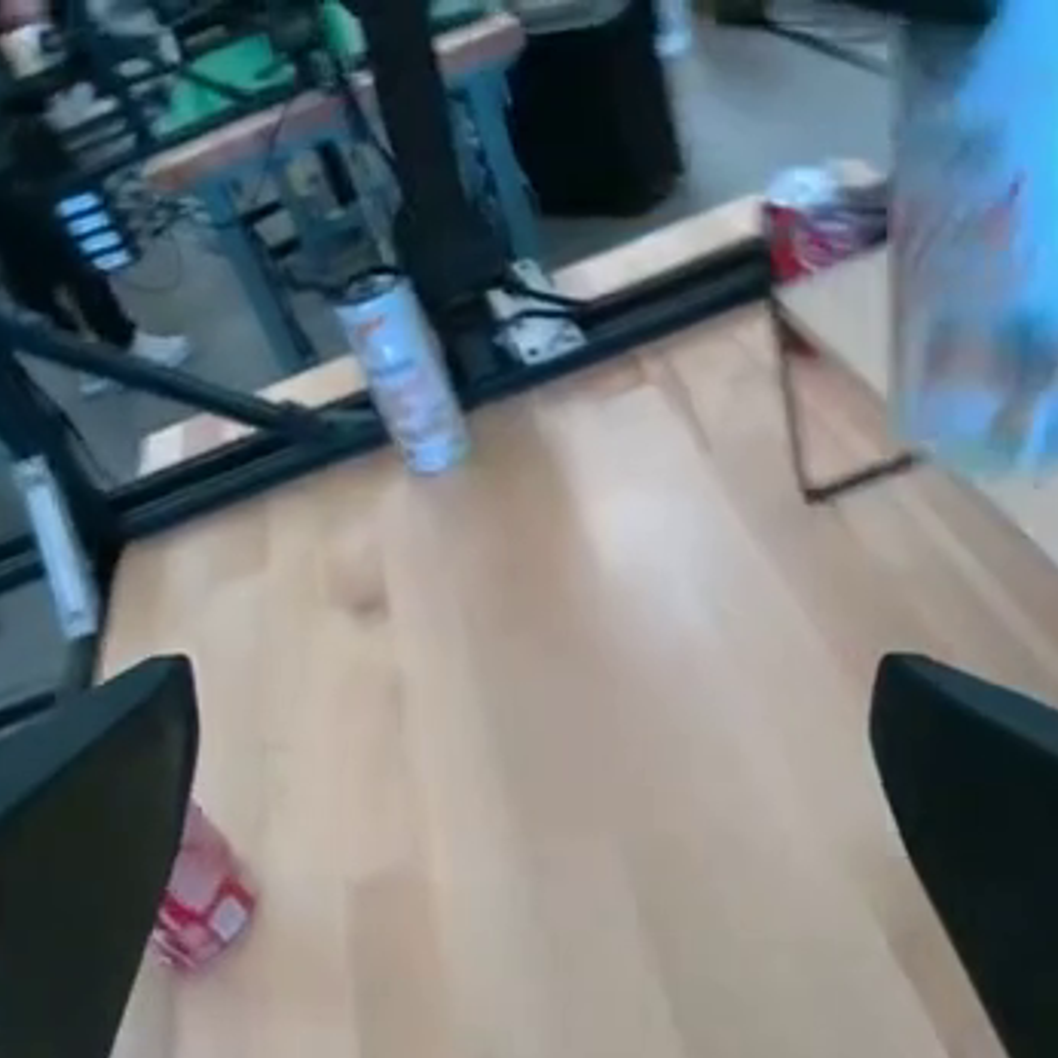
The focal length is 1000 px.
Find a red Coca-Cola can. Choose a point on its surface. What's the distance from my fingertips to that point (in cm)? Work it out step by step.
Where the fingertips would meet: pixel (543, 723), depth ≈ 10.9 cm
Red Coca-Cola can: pixel (206, 915), depth ≈ 49.3 cm
Ahead = object depth - fingertip depth = 49.3 - 10.9 = 38.4 cm
Right of the fingertips ≈ -12.9 cm
Down from the fingertips ≈ 16.1 cm
Total distance = sqrt(ahead^2 + right^2 + down^2) = sqrt(38.4^2 + (-12.9)^2 + 16.1^2) = 43.6 cm
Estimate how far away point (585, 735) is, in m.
0.54
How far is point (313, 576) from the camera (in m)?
0.74
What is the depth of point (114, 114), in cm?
209.6
